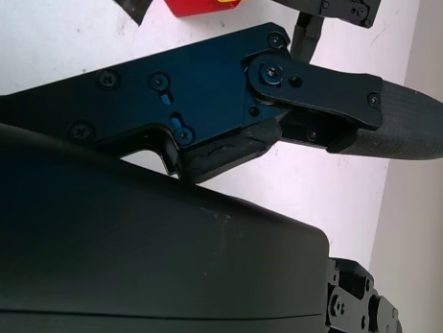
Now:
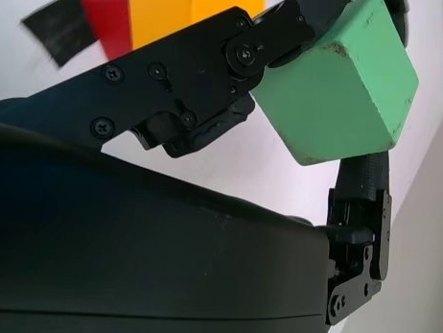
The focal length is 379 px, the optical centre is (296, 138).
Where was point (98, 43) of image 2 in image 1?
out of view
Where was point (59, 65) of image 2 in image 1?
[138, 25]
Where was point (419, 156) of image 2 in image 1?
[409, 37]
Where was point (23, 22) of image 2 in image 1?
out of view
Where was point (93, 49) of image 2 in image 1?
[158, 2]
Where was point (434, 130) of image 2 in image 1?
[416, 8]
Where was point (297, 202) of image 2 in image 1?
hidden
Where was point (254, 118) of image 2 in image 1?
hidden
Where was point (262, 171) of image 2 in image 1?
hidden
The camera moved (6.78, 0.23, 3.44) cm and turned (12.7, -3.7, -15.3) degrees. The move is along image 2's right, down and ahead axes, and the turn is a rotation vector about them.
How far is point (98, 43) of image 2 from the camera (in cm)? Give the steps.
Match in image 1: out of view, so can't triangulate
Depth by eye: about 22.5 cm
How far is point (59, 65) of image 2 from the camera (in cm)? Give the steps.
Match in image 1: (138, 25)
Lens distortion: small
Without the rotation = (138, 25) rotated by (-12.7, 3.7, 15.3) degrees = (195, 81)
Disparity in x = 195 - 59 = 136 px
Pixels from centre = 195 - 296 = -101 px
Depth = (focal length * move right - pixels from centre * move ahead) / disparity = (379 * 6.78 - (-101) * 3.44) / 136 = (2569.62 - (-347.44)) / 136 = 2917.06 / 136 = 21.4 cm
